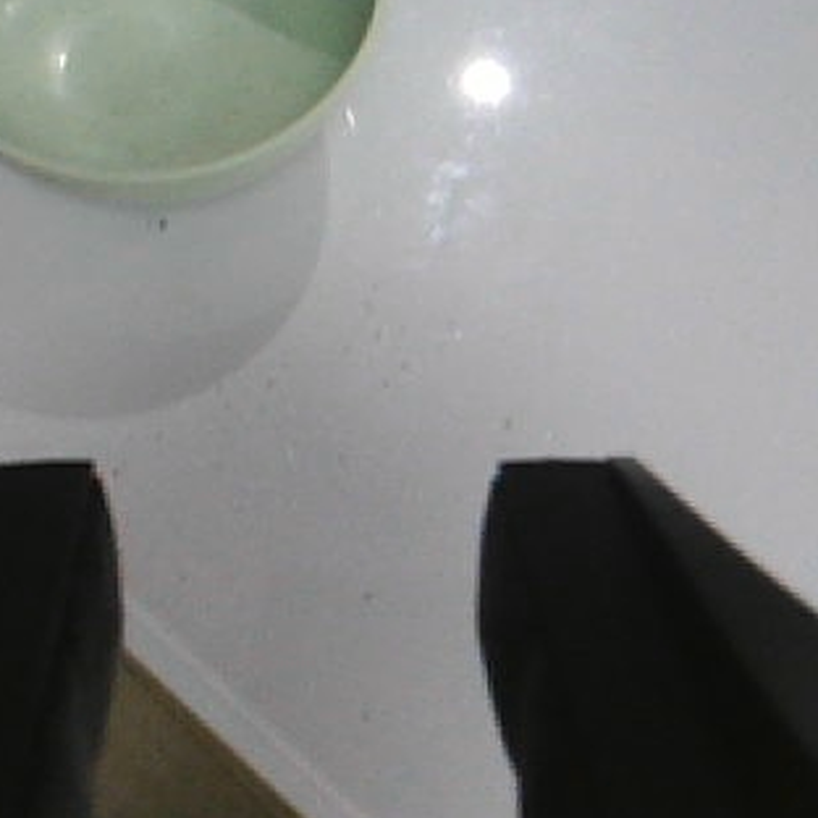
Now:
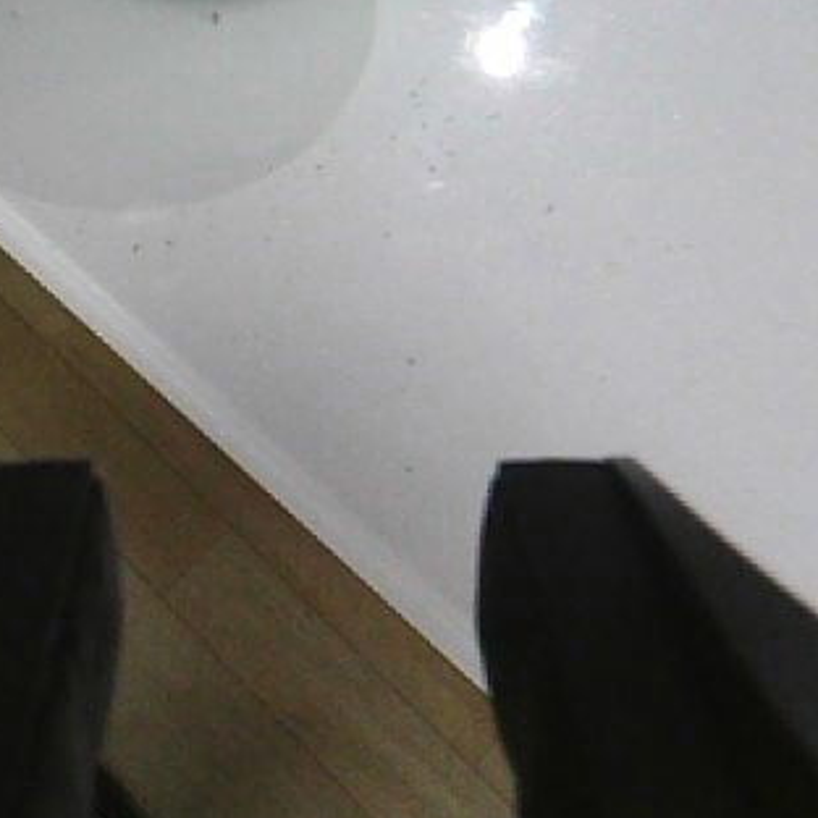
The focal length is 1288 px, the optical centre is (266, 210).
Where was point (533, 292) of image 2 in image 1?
hidden
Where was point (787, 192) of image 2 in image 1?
[750, 405]
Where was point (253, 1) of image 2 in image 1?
[201, 209]
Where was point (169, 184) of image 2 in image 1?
[116, 415]
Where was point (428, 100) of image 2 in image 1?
[382, 314]
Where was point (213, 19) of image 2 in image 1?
[161, 226]
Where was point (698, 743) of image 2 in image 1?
on the gripper
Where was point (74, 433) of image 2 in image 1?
hidden
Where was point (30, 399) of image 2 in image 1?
hidden
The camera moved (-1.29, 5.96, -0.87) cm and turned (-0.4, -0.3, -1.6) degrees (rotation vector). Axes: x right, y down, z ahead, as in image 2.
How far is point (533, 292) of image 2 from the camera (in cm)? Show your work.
In image 1: hidden, so can't triangulate
Depth by eye ~ 34.8 cm
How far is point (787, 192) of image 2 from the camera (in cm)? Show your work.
In image 1: (750, 405)
Lens distortion: small
Without the rotation = (750, 405) rotated by (0.4, 0.3, 1.6) degrees = (752, 410)
Disparity in y = 410 - 192 = 218 px
Pixels from centre = 410 - 210 = 200 px
Depth = (focal length * move down - pixels from centre * move ahead) / disparity = (1288 * 5.96 - 200 * (-0.87)) / 218 = (7676.48 - (-174)) / 218 = 7850.48 / 218 = 36.0 cm
